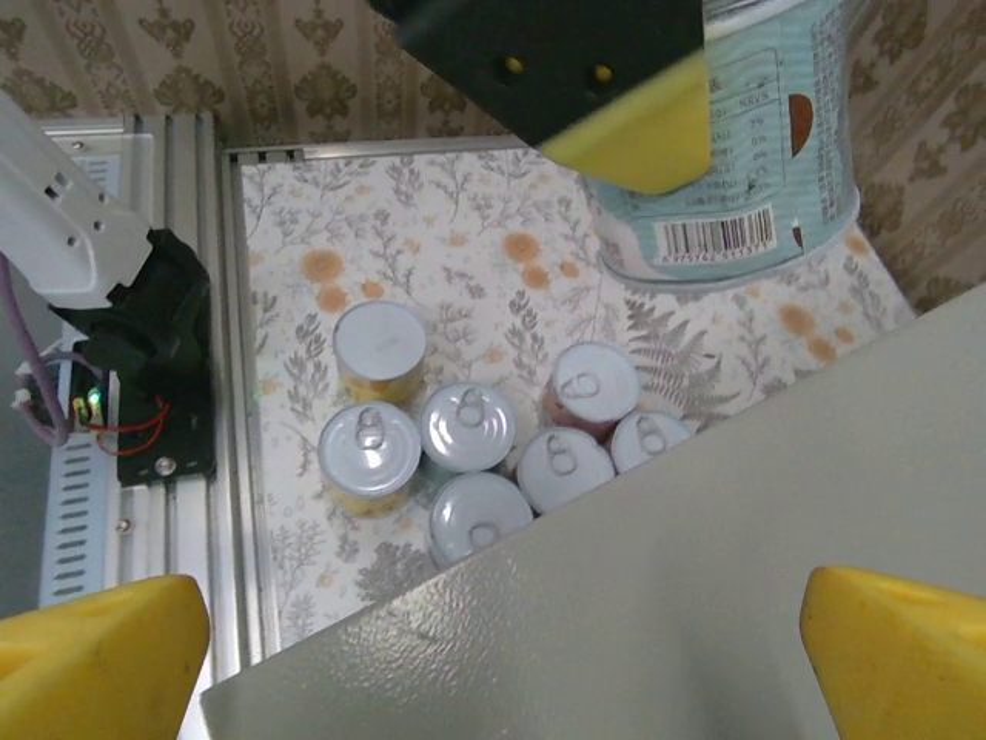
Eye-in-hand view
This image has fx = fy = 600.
**Is the yellow can near <378, 339> left or right of the robot hand?**
left

**from the fingertips, is the pink-labelled can near <593, 384> under 30 cm away
(yes/no)**
no

**How far does the TCP still need to travel forward to reach the level of the yellow can near <378, 339>? Give it in centimeters. Roughly is fine.**
~38 cm

